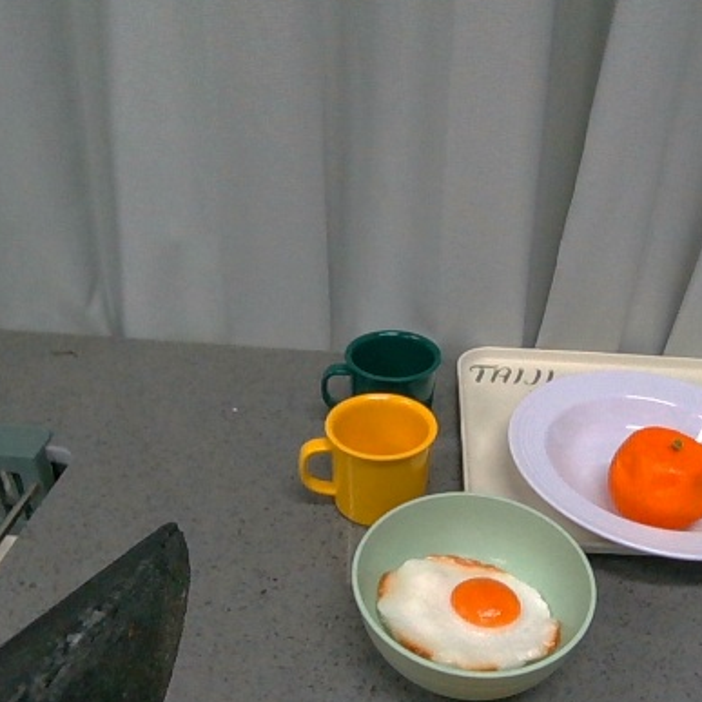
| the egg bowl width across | 13 cm |
